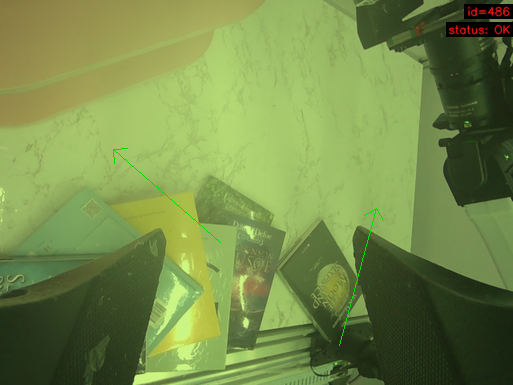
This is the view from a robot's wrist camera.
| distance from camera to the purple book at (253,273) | 546 mm |
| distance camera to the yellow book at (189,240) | 457 mm |
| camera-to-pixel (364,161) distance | 763 mm |
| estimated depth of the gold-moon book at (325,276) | 659 mm |
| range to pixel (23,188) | 394 mm |
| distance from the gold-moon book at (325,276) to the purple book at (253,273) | 190 mm |
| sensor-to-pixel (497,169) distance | 315 mm |
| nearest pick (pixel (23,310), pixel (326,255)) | pixel (23,310) |
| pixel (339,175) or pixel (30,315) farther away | pixel (339,175) |
